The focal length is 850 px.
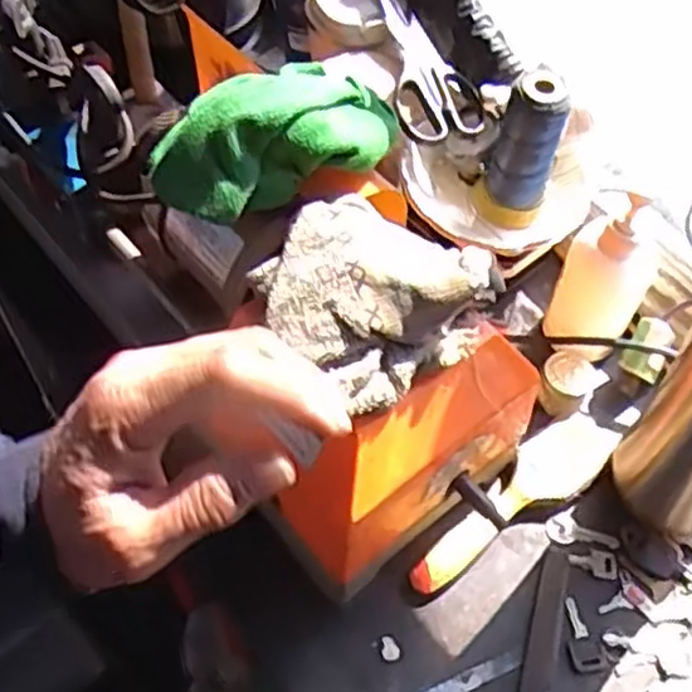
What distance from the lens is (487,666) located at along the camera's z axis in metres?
0.522

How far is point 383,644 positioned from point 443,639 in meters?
0.038

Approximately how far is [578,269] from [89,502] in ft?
1.279

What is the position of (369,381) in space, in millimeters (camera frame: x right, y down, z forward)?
(12, 18, 423)

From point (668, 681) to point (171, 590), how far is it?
84.4 centimetres

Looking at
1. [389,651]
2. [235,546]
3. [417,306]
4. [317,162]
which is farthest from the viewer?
[235,546]

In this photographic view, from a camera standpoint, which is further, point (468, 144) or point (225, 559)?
point (225, 559)

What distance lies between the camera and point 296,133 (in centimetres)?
45.4

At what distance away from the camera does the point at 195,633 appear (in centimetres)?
121.1

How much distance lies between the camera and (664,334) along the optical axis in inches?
23.99

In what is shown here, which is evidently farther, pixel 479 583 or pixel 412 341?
pixel 479 583

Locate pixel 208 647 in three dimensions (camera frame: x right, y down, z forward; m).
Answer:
(-0.189, 0.414, 1.189)

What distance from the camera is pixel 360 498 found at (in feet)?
1.448

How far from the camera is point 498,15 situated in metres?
0.697

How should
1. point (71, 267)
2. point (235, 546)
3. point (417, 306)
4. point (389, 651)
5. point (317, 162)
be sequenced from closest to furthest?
point (417, 306), point (317, 162), point (389, 651), point (71, 267), point (235, 546)

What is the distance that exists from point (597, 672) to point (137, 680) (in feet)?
2.604

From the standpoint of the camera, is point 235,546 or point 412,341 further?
point 235,546

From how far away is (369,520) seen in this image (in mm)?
460

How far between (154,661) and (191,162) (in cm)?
90.0

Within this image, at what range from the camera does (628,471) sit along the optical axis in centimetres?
56.8

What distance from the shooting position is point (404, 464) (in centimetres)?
45.4

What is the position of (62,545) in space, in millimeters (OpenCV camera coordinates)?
(-104, 73, 317)

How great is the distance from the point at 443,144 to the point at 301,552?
1.049ft
